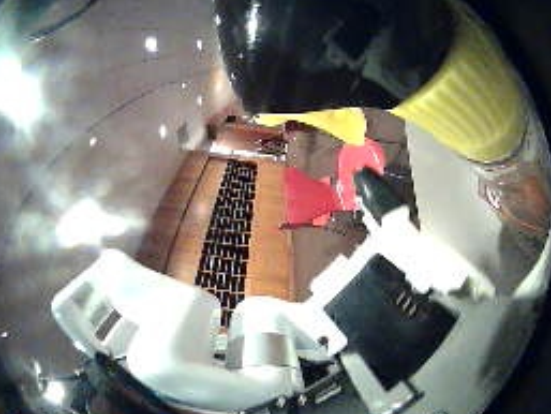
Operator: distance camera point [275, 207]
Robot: I'd estimate 3.60 m.
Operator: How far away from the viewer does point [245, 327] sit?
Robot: Looks like 0.18 m.
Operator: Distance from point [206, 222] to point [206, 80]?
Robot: They're about 4.01 m apart.
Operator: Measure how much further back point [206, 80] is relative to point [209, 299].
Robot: Looks like 3.46 m.
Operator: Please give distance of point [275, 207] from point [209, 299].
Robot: 3.41 m or so.
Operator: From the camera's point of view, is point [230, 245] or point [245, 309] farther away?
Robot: I think point [230, 245].
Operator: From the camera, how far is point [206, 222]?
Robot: 3.02 m.
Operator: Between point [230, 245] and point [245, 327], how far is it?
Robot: I get 2.92 m.
